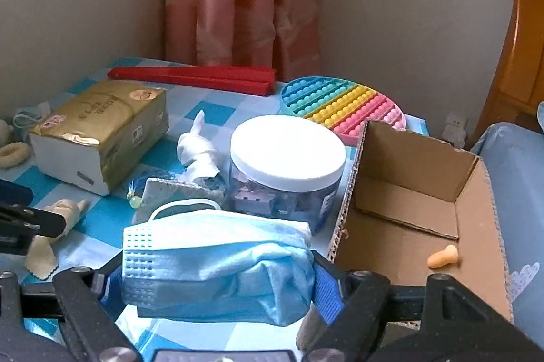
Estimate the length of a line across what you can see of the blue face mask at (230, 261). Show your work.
Actual size: about 6.4 cm
Endpoints: (122, 256), (313, 266)
Size in the image = sqrt((313 - 122)^2 + (266 - 256)^2) = 191 px
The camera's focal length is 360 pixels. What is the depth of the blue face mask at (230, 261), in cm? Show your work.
Depth = focal length * actual size / size in the image = 360 * 6.4 / 191 = 12.1 cm
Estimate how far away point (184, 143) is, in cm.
36.8
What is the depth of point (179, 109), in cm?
50.2
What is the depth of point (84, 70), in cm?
58.2
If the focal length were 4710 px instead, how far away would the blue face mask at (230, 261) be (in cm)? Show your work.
Depth = focal length * actual size / size in the image = 4710 * 6.4 / 191 = 157.8 cm
